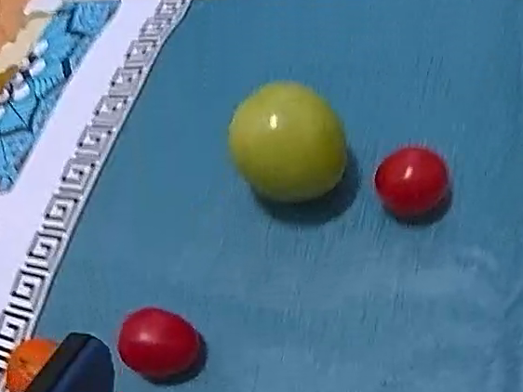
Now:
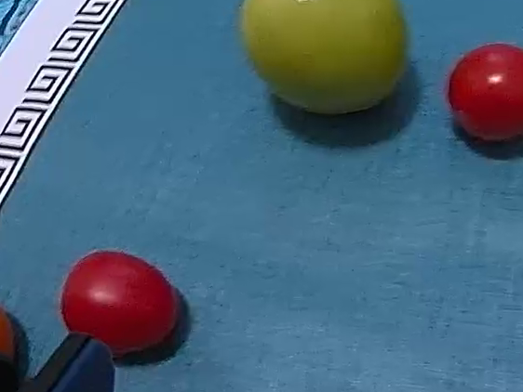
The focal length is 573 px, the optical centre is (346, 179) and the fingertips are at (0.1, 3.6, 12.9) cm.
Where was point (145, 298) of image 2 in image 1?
[176, 339]
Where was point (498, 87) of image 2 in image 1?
[411, 178]
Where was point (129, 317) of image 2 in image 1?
[166, 352]
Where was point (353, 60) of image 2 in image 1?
[307, 166]
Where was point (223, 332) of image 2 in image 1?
[227, 358]
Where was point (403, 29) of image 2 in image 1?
[343, 138]
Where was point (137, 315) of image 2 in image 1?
[171, 351]
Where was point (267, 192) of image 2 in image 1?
[253, 258]
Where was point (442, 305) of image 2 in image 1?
[376, 331]
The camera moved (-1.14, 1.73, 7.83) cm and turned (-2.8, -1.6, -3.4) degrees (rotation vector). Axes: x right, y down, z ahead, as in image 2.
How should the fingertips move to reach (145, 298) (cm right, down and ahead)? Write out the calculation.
Match in image 1: (176, 339)
Lens distortion: large, but it mostly cancels out here
Corrected for the turn = (176, 339) rotated by (2.8, 1.6, 3.4) degrees = (187, 298)
Disparity in x = 187 − 145 = 42 px
Pixels from centre = 187 − 346 = -159 px
Depth = (focal length × move right − pixels from centre × move ahead) ÷ disparity = (573 × (-1.14) − (-159) × 7.83) ÷ 42 = (-653.22 − (-1244.97)) ÷ 42 = 591.75 ÷ 42 = 14.1 cm
Right of the camera ≈ -5.2 cm
Down from the camera ≈ 3.1 cm
Offset = (right, down, depth) − fingertips = (-5.2, 3.1, 14.1) − (0.1, 3.6, 12.9) = (-5.3, -0.5, 1.2) cm
If I closed now, would that point be between the fingertips? no
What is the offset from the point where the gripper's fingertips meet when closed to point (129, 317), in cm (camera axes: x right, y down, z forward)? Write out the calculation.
Match in image 1: (166, 352)
Lens distortion: large, but it mostly cancels out here
Corrected for the turn = (166, 352) rotated by (2.8, 1.6, 3.4) degrees = (177, 310)
Disparity in x = 177 − 129 = 48 px
Pixels from centre = 177 − 346 = -169 px
Depth = (focal length × move right − pixels from centre × move ahead) ÷ disparity = (573 × (-1.14) − (-169) × 7.83) ÷ 48 = (-653.22 − (-1323.27)) ÷ 48 = 670.05 ÷ 48 = 14.0 cm
Right of the camera ≈ -5.7 cm
Down from the camera ≈ 3.6 cm
Offset = (right, down, depth) − fingertips = (-5.7, 3.6, 14.0) − (0.1, 3.6, 12.9) = (-5.8, 0.0, 1.1) cm
If I closed now, would that point be between the fingertips? no
